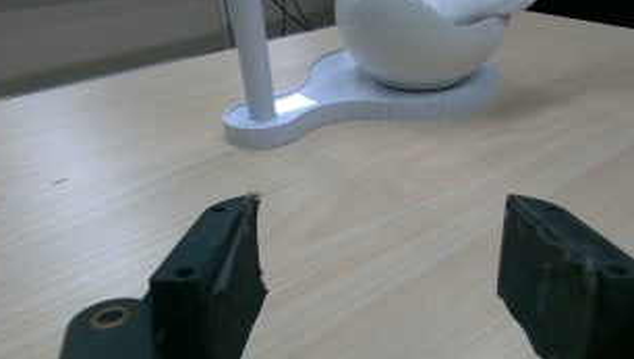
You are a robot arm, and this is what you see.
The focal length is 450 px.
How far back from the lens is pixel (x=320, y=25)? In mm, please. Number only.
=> 1892
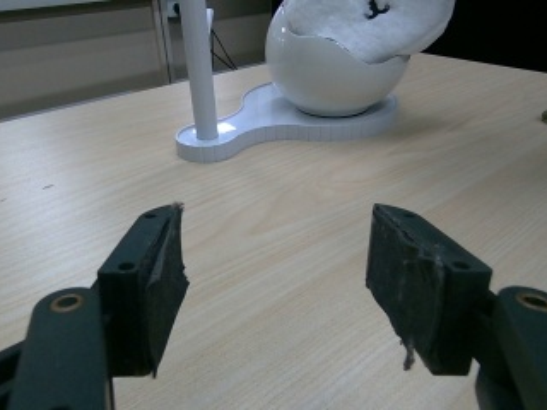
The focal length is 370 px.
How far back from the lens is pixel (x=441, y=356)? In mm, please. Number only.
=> 77
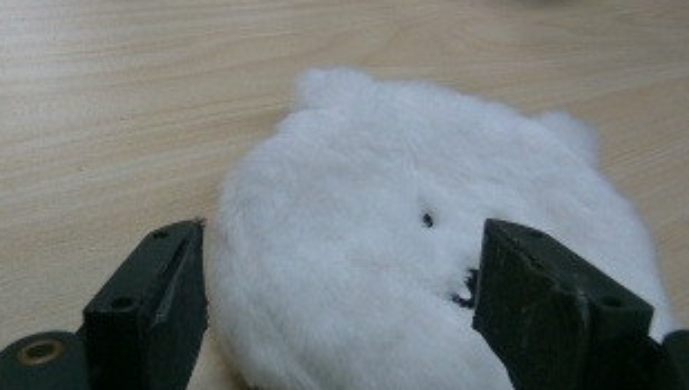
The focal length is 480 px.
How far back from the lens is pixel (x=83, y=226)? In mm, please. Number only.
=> 134
